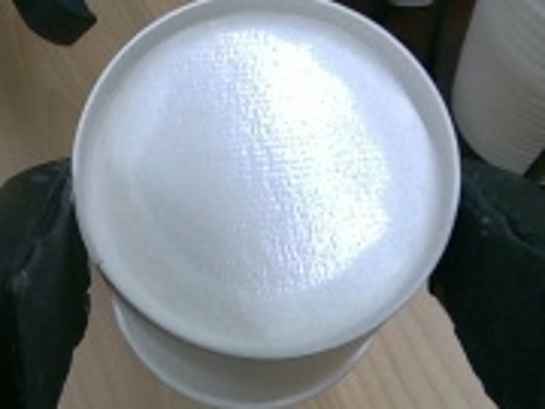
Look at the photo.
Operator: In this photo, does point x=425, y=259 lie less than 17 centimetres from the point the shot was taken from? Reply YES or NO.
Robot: YES
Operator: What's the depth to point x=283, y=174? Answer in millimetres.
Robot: 90 millimetres, roughly.
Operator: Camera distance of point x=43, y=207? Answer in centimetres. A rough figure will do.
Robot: About 8 centimetres.
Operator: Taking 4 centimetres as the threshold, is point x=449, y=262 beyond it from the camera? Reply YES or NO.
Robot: YES
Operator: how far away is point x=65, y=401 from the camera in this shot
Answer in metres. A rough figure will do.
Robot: It's roughly 0.27 metres from the lens.
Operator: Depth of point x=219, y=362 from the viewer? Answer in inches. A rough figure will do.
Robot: Somewhere near 3 inches.
